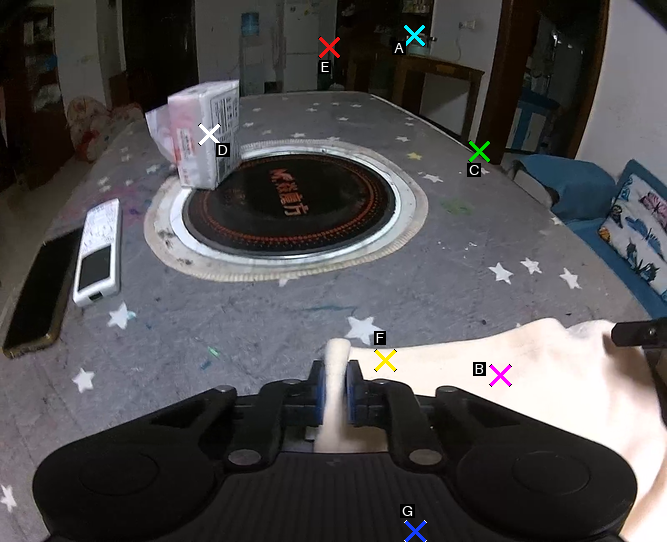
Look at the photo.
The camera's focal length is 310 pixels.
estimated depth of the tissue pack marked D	11.2 in
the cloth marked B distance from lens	6.8 in
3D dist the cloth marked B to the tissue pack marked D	13.7 in
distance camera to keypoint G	1.5 in
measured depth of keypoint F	7.2 in
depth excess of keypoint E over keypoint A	59.6 in
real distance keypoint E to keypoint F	189.6 in
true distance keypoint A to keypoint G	118.1 in
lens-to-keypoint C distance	82.1 in
